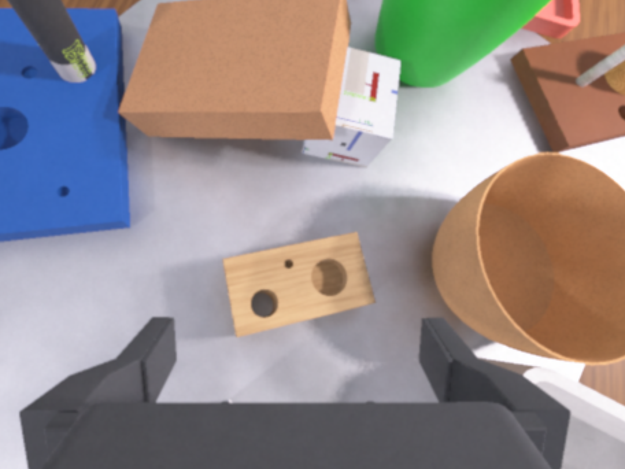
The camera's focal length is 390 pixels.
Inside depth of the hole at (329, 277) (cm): 1.0
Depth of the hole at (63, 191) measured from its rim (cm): 0.4
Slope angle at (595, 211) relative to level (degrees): 86
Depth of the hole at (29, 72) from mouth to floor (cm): 0.3
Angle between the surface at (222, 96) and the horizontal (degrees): 25
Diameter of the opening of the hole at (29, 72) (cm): 0.9
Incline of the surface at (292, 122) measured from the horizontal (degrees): 90
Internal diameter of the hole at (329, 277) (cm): 2.0
